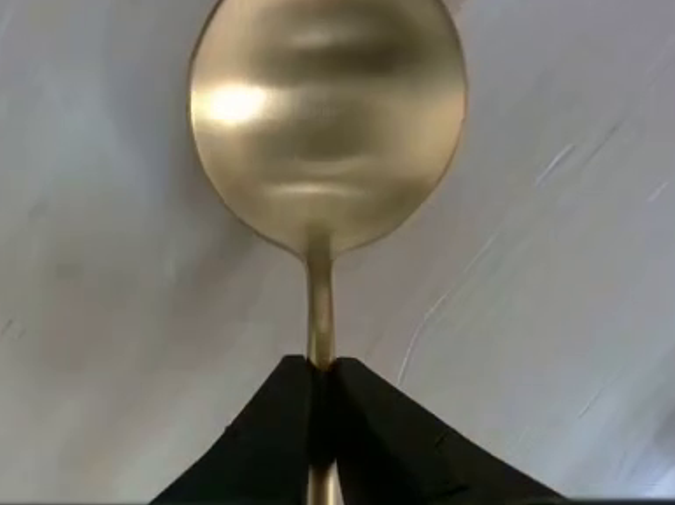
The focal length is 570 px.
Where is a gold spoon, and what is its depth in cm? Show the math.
Pixel: (328, 76)
Edge pixels: (207, 174), (442, 174)
Span in pixels = 442 - 207 = 235 px
True span ~ 4.4 cm
Depth = focal length * true span / span in pixels = 570 * 4.4 / 235 = 10.7 cm
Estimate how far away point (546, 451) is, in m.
0.14
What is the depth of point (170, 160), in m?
0.11
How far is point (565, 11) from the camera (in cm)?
11.1
